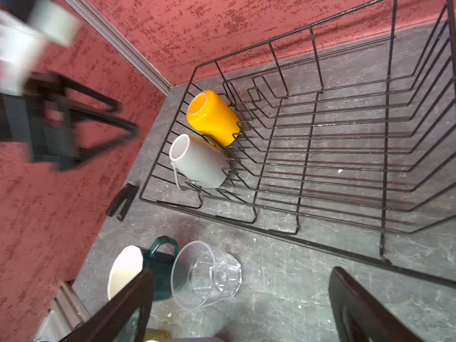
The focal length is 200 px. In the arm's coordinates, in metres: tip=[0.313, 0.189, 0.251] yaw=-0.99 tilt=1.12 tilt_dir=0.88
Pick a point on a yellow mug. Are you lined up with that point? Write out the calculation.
Yellow mug: at (211, 117)
Where the gripper would land if it went straight down: (330, 297)
Error right in the image ≈ -0.136 m
Error up in the image ≈ 0.279 m
Image right, in the arm's axes = (cos(yaw), sin(yaw)) = (cos(-0.99), sin(-0.99)) = (0.549, -0.836)
Image up, in the arm's axes = (-sin(yaw), cos(yaw)) = (0.836, 0.549)
Move = error right × image right + error up × image up = -0.136 × (0.549, -0.836) + 0.279 × (0.836, 0.549) = (0.159, 0.267) m
New position = tip + move = (0.313, 0.189) + (0.159, 0.267) = (0.472, 0.456) m
Length of the move = √(0.159² + 0.267²) = 0.311 m
Lined up (within 0.02 m)? 0.311 ≥ 0.02, so no
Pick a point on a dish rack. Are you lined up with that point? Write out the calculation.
Dish rack: at (348, 179)
Where the gripper would land if it went straight down: (330, 297)
Error right in the image ≈ 0.063 m
Error up in the image ≈ 0.149 m
Image right, in the arm's axes = (cos(yaw), sin(yaw)) = (cos(-0.99), sin(-0.99)) = (0.549, -0.836)
Image up, in the arm's axes = (-sin(yaw), cos(yaw)) = (0.836, 0.549)
Move = error right × image right + error up × image up = 0.063 × (0.549, -0.836) + 0.149 × (0.836, 0.549) = (0.159, 0.029) m
New position = tip + move = (0.313, 0.189) + (0.159, 0.029) = (0.472, 0.218) m
Length of the move = √(0.159² + 0.029²) = 0.162 m
Lined up (within 0.02 m)? 0.162 ≥ 0.02, so no
